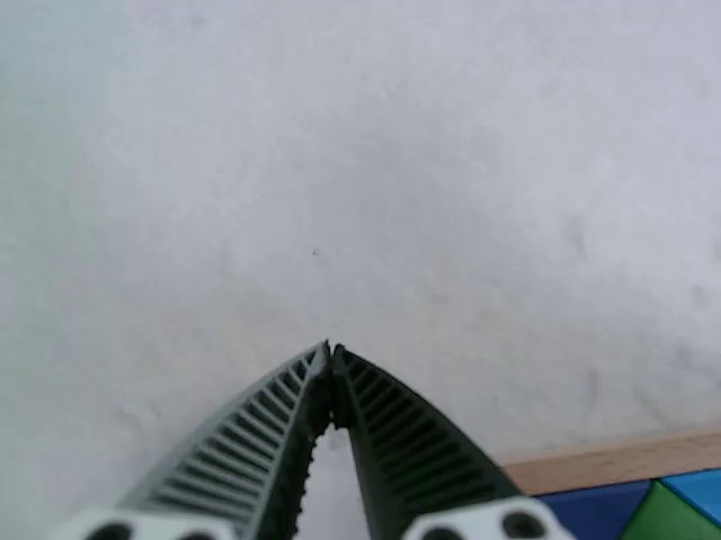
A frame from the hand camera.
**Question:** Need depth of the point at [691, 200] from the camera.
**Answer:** By my estimate, the point at [691, 200] is 6.1 inches from the camera.

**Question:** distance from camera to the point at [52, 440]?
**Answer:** The range from the camera to the point at [52, 440] is 5.5 inches.

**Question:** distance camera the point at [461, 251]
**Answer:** The distance between the lens and the point at [461, 251] is 5.9 inches.

